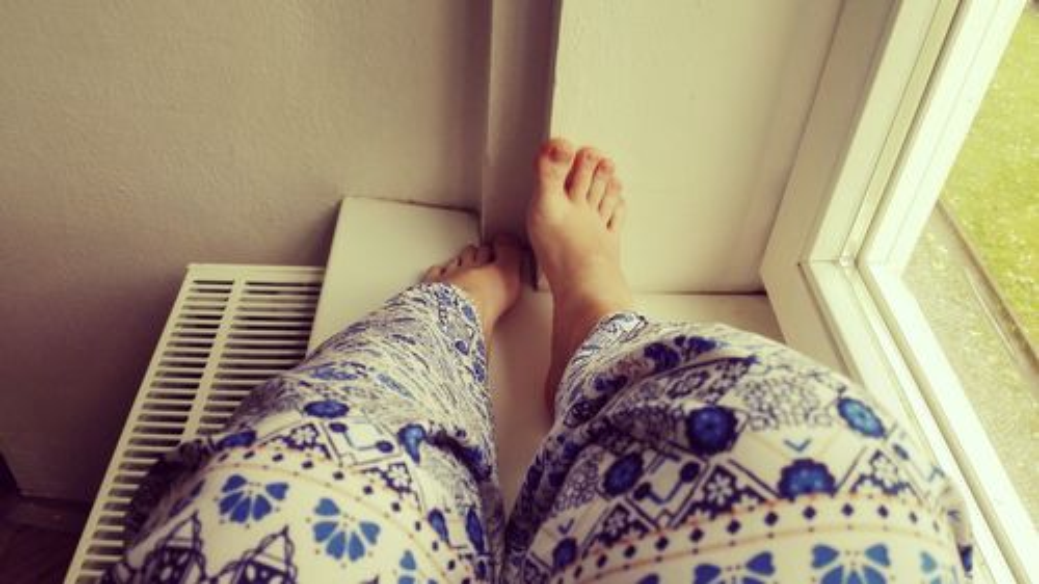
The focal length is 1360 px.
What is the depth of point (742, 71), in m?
0.942
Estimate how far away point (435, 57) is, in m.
1.038
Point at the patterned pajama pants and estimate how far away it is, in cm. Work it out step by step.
Pixel: (591, 485)
Opposite edges: (142, 485), (940, 472)
Size in pixels = sqrt((940 - 142)^2 + (485 - 472)^2) = 798 px
Real size ≈ 40.0 cm
Distance = focal length * real size / size in pixels = 1360 * 40.0 / 798 = 68.2 cm
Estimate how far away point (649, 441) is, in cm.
68.8
